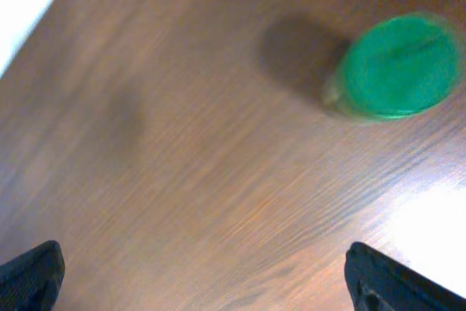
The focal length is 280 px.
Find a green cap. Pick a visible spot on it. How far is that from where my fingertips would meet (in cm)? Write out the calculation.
Where the fingertips would meet: at (200, 257), depth ≈ 9.5 cm
Green cap: at (398, 70), depth ≈ 17.8 cm
Forward = object depth − fingertip depth = 17.8 − 9.5 = 8.3 cm
Right of the fingertips ≈ 12.7 cm
Down from the fingertips ≈ -8.9 cm
Total distance = √(forward² + right² + down²) = √(8.3² + 12.7² + (-8.9)²) = 17.6 cm
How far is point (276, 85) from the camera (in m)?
0.284
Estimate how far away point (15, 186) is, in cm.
37.9
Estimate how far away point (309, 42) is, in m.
0.274
